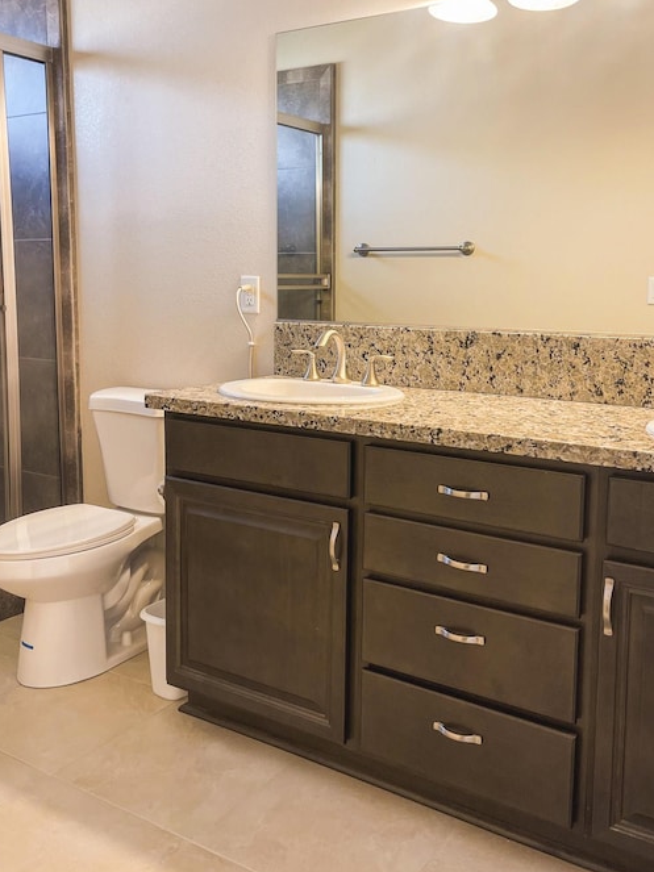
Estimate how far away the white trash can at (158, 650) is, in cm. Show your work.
Endpoints: (149, 604), (172, 702)
Actual span ~ 27.7 cm
Span in pixels = sqrt((172 - 149)**2 + (702 - 604)**2) = 101 px
Focal length ~ 810 px
Distance = focal length * actual span / span in pixels = 810 * 27.7 / 101 = 222.1 cm
